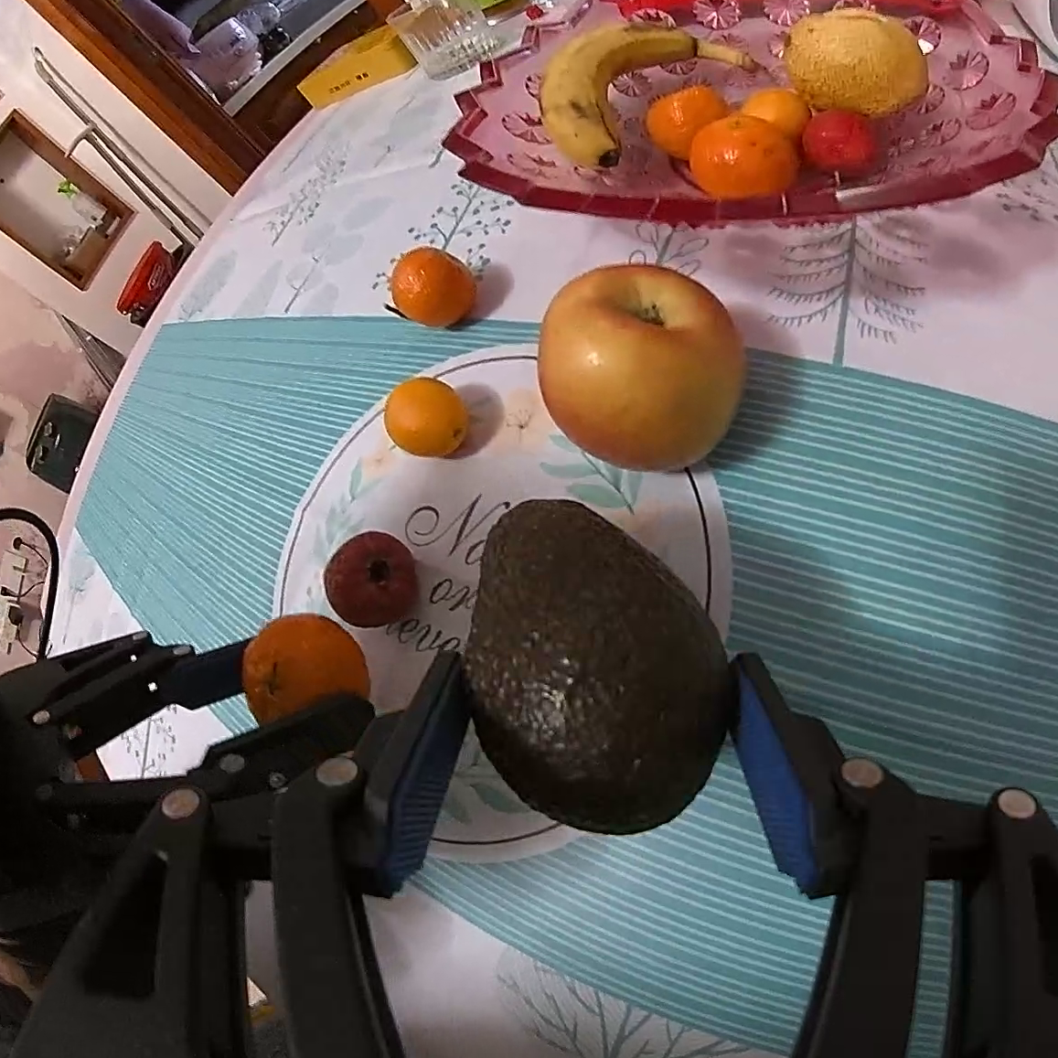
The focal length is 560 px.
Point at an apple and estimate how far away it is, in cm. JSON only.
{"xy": [643, 364], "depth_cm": 13.9}
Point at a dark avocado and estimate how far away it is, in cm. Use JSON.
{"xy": [603, 694], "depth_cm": 9.3}
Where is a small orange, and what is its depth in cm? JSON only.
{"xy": [430, 285], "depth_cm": 22.0}
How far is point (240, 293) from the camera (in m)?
0.364
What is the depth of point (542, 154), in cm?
21.5
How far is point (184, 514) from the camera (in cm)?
29.0
